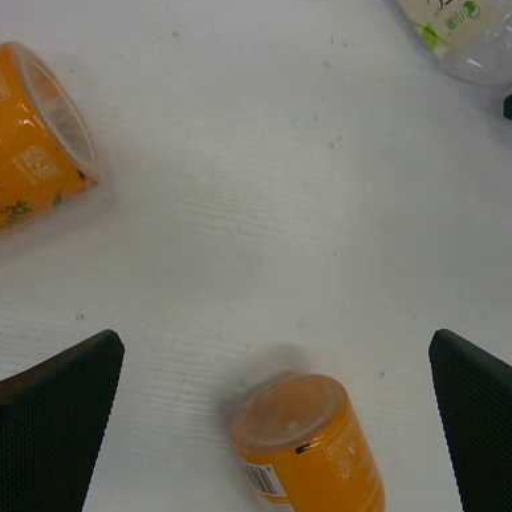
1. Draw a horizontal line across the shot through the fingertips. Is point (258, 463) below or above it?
below
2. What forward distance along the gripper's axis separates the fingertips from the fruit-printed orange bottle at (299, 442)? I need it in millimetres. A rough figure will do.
21 mm
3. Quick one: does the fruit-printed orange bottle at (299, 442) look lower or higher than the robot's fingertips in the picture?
lower
